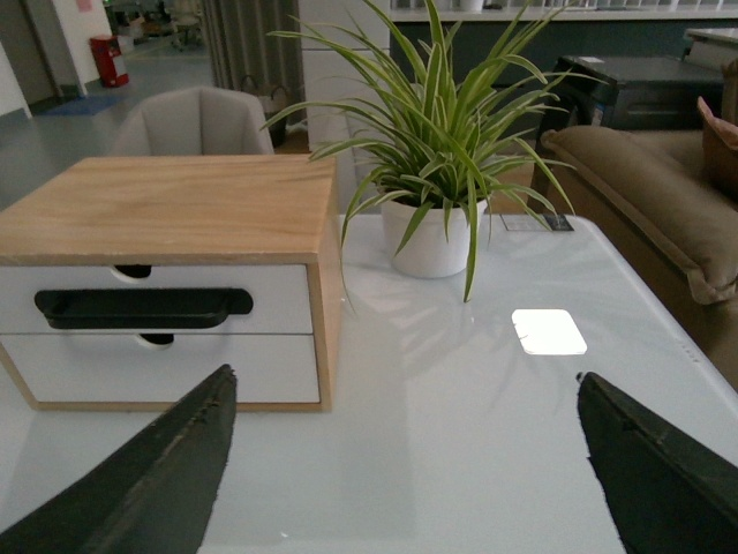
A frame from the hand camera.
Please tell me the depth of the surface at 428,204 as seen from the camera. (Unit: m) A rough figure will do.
About 0.65 metres.
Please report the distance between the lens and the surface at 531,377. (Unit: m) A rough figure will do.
About 0.58 metres.
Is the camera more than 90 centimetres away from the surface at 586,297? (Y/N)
N.
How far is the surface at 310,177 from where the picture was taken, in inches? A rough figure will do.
About 22 inches.
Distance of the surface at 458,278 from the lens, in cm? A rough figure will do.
About 76 centimetres.
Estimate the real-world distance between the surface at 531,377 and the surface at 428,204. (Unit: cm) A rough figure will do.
About 27 centimetres.
